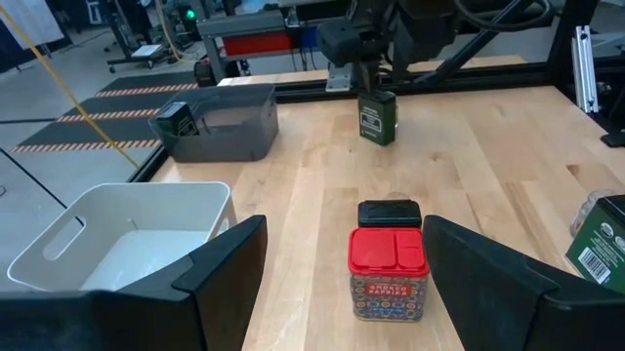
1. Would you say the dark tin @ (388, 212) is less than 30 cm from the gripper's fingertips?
yes
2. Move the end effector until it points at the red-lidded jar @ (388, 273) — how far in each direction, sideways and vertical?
To center the red-lidded jar @ (388, 273) on the tool axis, the gripper moves 5 cm to the right and 10 cm down.
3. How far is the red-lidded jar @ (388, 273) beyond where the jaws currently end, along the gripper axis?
For the fingertips to be even with the red-lidded jar @ (388, 273), the arm must advance 11 cm.
